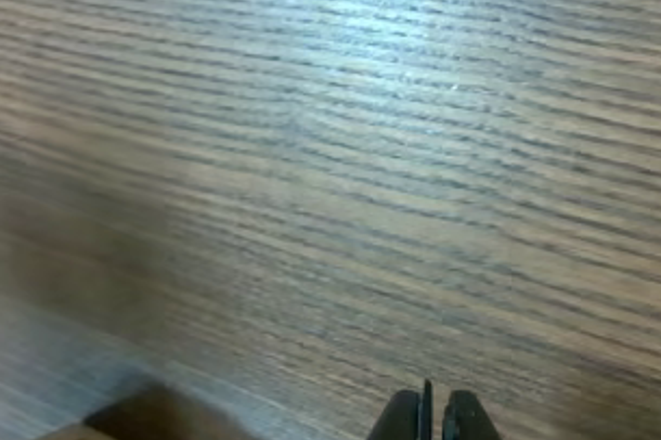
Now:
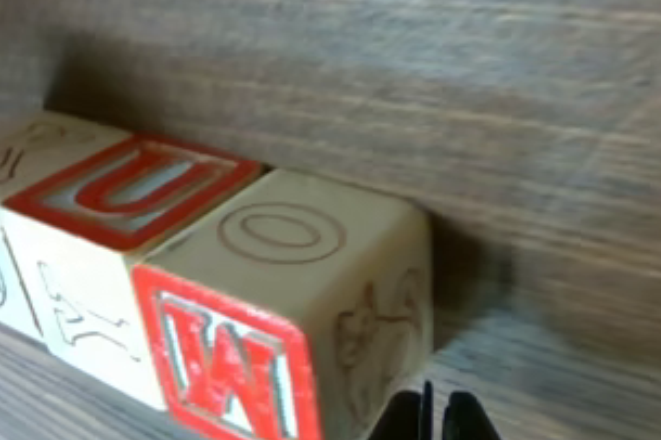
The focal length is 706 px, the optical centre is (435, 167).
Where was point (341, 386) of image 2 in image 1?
out of view
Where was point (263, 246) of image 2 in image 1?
out of view
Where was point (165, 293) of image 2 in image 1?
out of view
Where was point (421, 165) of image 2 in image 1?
out of view
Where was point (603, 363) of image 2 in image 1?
out of view
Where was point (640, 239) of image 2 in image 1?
out of view
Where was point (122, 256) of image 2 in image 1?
out of view
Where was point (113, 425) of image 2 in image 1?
out of view
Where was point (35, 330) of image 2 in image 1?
out of view
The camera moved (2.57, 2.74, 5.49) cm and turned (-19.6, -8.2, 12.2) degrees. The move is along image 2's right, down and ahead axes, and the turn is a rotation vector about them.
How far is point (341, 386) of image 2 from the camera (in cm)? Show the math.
Same point in image 1: out of view, so can't triangulate
Depth by eye ≈ 9.1 cm
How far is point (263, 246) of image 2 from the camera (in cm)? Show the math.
Same point in image 1: out of view, so can't triangulate
Depth by eye ≈ 9.6 cm
